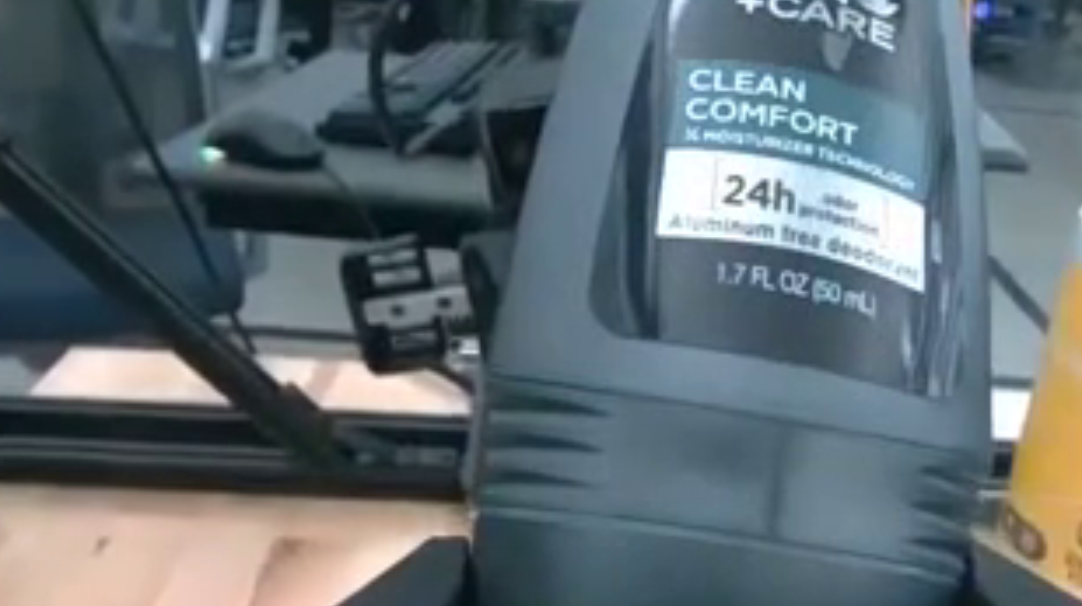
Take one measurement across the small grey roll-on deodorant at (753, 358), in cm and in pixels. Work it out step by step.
Physical size: about 4.6 cm
Edges: (484, 338), (990, 377)
Size in pixels = sqrt((990 - 484)^2 + (377 - 338)^2) = 508 px
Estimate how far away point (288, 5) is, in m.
3.687
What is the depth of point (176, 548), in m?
0.607
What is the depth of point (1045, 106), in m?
5.507
